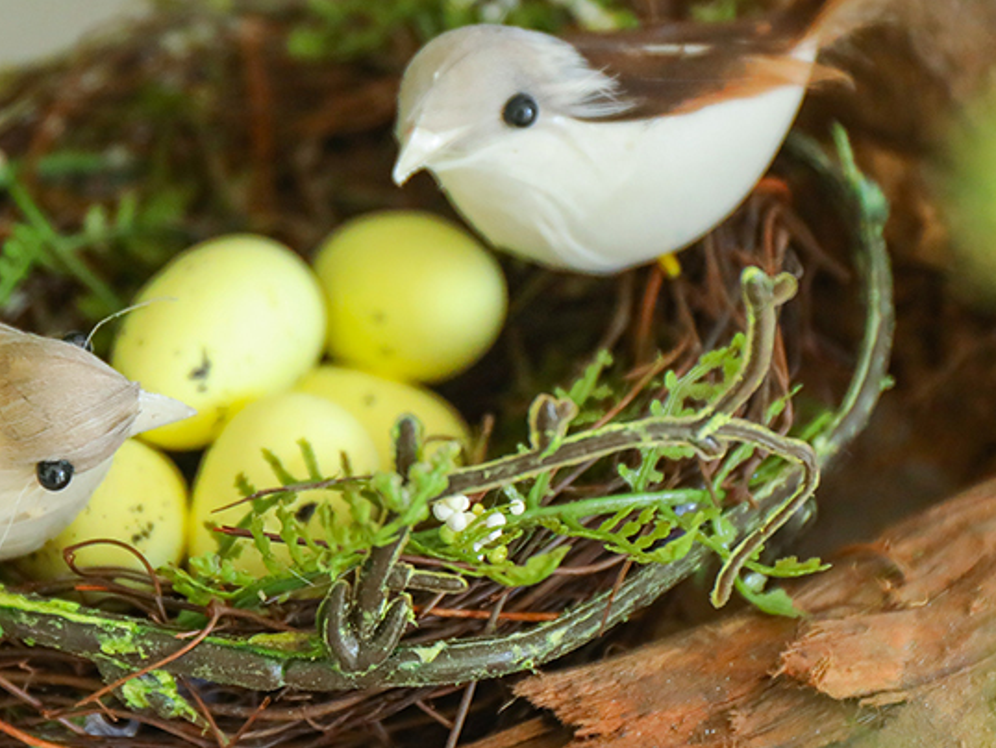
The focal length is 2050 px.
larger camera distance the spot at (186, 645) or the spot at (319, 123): The spot at (319, 123).
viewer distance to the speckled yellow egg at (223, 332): 25.7 cm.
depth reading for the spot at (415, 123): 23.5 cm.
